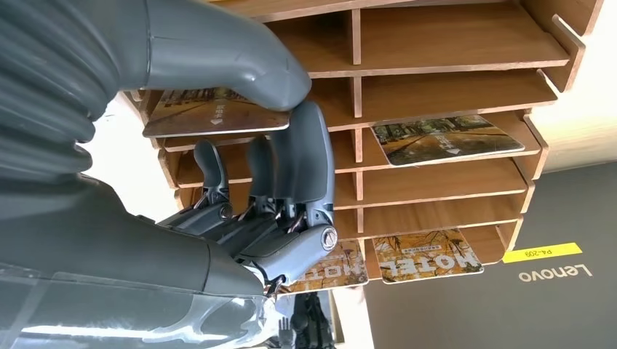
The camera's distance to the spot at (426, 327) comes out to 27.5 cm.
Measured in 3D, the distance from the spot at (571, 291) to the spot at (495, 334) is 8.0 cm.
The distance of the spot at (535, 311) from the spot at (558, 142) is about 18.4 cm.
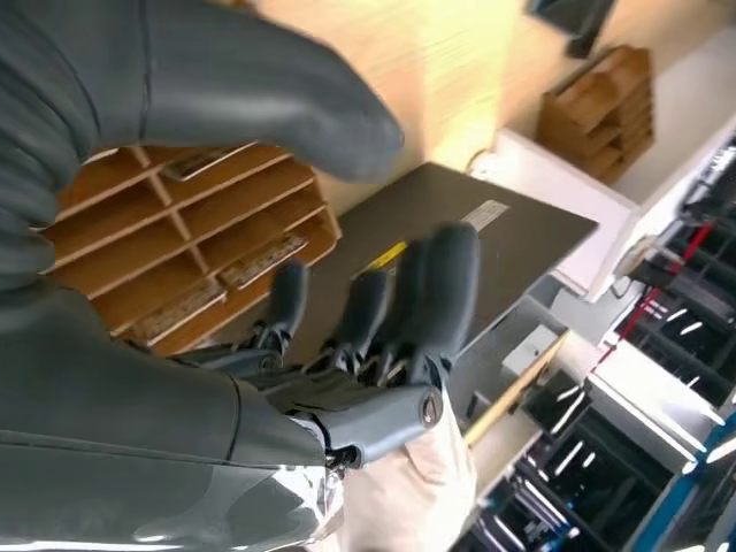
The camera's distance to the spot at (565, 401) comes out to 297.3 cm.
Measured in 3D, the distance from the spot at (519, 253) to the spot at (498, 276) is 3.6 cm.
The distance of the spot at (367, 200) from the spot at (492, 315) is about 24.7 cm.
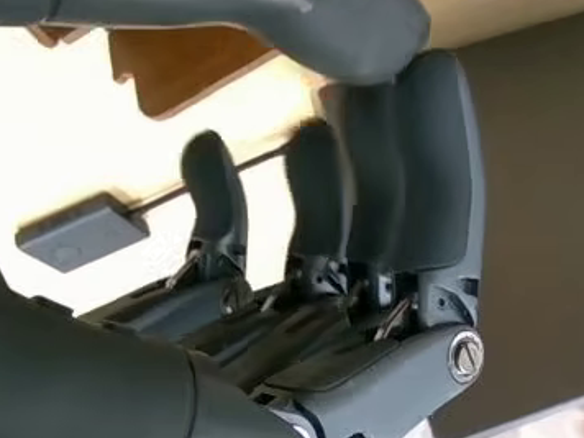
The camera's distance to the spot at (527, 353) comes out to 26.3 cm.
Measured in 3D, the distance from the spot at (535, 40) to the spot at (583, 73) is 4.5 cm.
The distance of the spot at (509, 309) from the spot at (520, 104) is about 14.0 cm.
